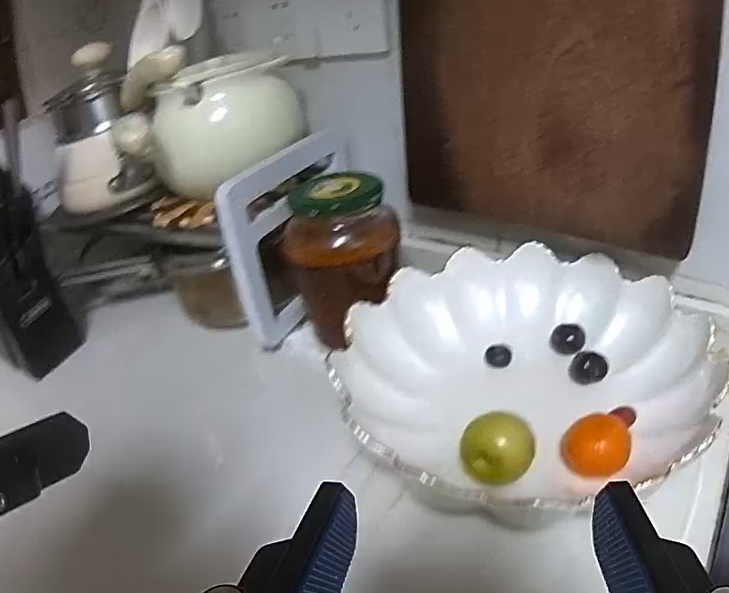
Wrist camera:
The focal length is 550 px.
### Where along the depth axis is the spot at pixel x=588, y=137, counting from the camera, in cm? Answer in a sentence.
It's about 39.0 centimetres away.

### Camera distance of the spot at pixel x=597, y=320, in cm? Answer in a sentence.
I'd estimate 44.5 centimetres.

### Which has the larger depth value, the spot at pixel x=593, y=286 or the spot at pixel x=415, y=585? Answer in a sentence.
It would be the spot at pixel x=593, y=286.

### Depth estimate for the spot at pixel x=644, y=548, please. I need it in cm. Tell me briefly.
7.9 centimetres.

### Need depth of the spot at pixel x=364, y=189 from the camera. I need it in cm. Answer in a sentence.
It's 44.7 centimetres away.

